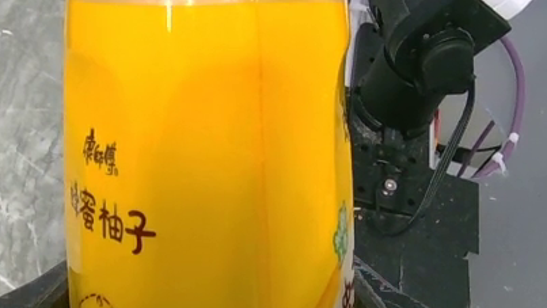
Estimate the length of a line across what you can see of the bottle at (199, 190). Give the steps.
Physical size ≈ 4.8 cm
Edges: (67, 192), (351, 188)
Size in the image = √((351 - 67)² + (192 - 188)²) = 284 px
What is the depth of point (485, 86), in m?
0.49
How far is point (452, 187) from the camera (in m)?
0.42
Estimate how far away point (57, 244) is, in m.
0.35
